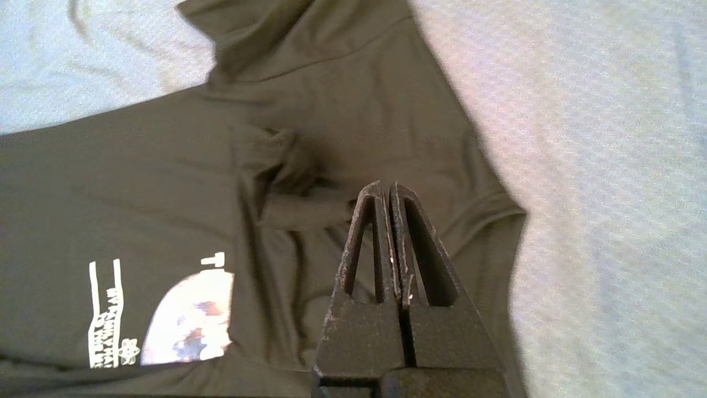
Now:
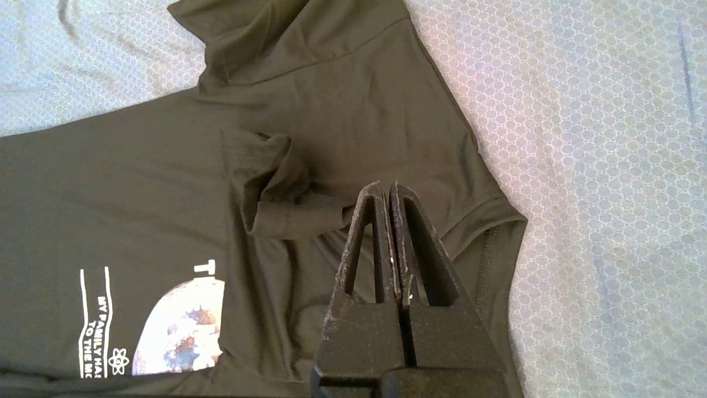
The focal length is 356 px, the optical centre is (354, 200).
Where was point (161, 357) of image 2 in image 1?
[170, 348]
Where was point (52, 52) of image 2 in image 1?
[62, 50]
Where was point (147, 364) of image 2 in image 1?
[155, 354]
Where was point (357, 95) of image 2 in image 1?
[362, 92]
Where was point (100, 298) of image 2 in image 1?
[110, 290]
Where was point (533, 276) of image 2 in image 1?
[533, 267]
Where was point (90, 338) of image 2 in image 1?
[101, 329]
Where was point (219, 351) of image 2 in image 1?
[227, 341]
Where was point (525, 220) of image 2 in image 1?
[525, 213]
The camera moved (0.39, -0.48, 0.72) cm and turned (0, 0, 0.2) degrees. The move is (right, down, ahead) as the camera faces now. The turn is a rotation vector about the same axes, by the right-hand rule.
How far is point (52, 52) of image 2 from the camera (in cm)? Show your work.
Match in image 1: (62, 50)
Lens distortion: small
Corrected for the turn = (62, 50) rotated by (0, 0, -0.2) degrees = (61, 51)
Shift in x = 61 − 52 = 9 px, too small to triangulate
Estimated depth ≈ 36.9 cm
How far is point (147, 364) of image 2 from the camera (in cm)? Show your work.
Match in image 1: (155, 354)
Lens distortion: small
Corrected for the turn = (155, 354) rotated by (0, 0, -0.2) degrees = (156, 355)
Shift in x = 156 − 147 = 9 px, too small to triangulate
Estimated depth ≈ 29.4 cm
